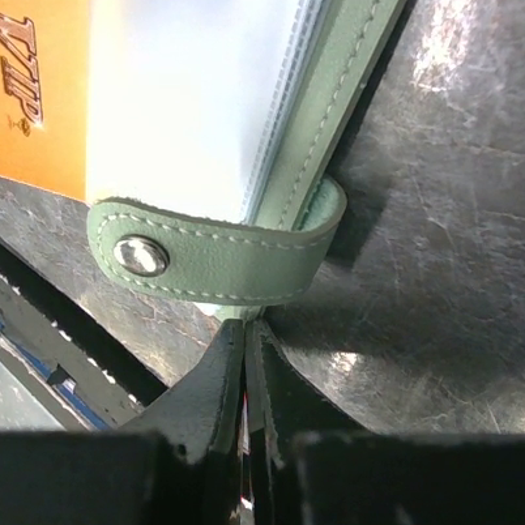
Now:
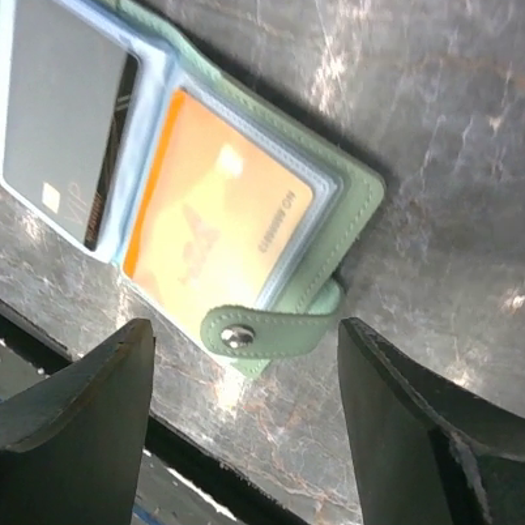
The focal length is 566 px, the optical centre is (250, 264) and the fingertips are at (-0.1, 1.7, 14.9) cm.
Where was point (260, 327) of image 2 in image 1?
[175, 243]
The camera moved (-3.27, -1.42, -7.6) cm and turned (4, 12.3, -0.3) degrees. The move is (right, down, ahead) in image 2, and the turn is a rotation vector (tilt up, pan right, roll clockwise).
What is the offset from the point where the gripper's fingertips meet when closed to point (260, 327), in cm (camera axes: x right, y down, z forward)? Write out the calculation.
Match in image 1: (175, 243)
Lens distortion: small
Corrected for the turn = (175, 243) rotated by (-4, -12.3, 0.3) degrees = (46, 282)
Disparity in x = 46 − 260 = -214 px
Pixels from centre = 46 − 250 = -204 px
Depth = (focal length × move right − pixels from centre × move ahead) / disparity = (566 × (-3.27) − (-204) × (-7.6)) / (-214) = (-1850.82 − 1550.4) / (-214) = -3401.22 / (-214) = 15.9 cm
Right of the camera = (x − centre x) × depth / focal length = (260 − 250) × 15.9 / 566 = 0.3 cm
Down from the camera = (y − centre y) × depth / focal length = (327 − 264) × 15.9 / 566 = 1.8 cm
From the fingertips = (right, down, depth) − fingertips = (0.3, 1.8, 15.9) − (-0.1, 1.7, 14.9) = (0.4, 0.1, 1.0) cm
Is that point where the fingertips would close? maybe
